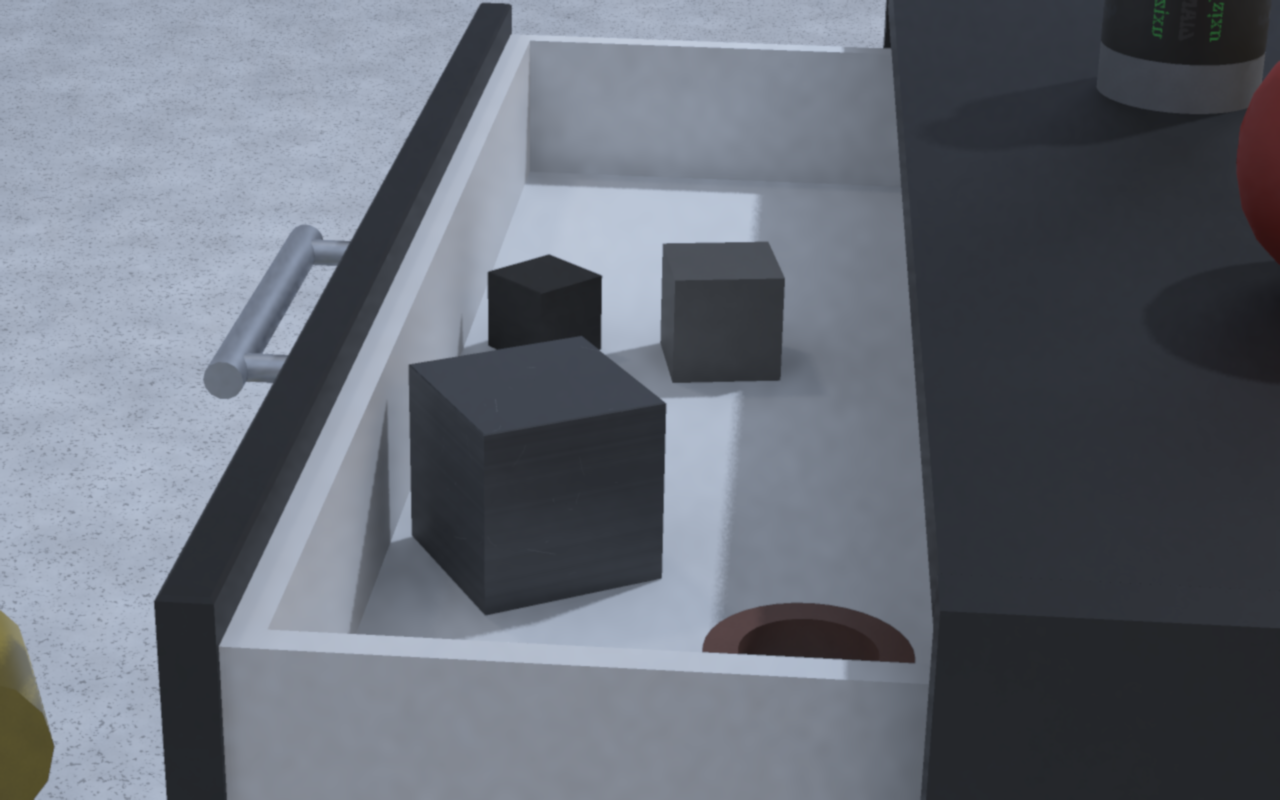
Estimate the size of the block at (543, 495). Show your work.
Real span ~ 6.8 cm
Edge pixels: (519, 346), (560, 599)
Span in pixels = sqrt((560 - 519)**2 + (599 - 346)**2) = 256 px
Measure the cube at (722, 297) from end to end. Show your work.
Real span ~ 4.5 cm
Edge pixels: (722, 242), (722, 381)
Span in pixels = 381 - 242 = 139 px
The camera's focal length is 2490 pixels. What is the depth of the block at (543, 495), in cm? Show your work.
Depth = focal length * real span / span in pixels = 2490 * 6.8 / 256 = 66.1 cm
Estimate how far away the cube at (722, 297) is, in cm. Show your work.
Depth = focal length * real span / span in pixels = 2490 * 4.5 / 139 = 80.6 cm
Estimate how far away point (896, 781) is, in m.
0.494
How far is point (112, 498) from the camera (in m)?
1.477
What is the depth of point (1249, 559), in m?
0.474
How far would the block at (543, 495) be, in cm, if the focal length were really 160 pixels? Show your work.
Depth = focal length * real span / span in pixels = 160 * 6.8 / 256 = 4.2 cm
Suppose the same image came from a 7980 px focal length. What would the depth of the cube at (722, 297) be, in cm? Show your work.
Depth = focal length * real span / span in pixels = 7980 * 4.5 / 139 = 258.3 cm
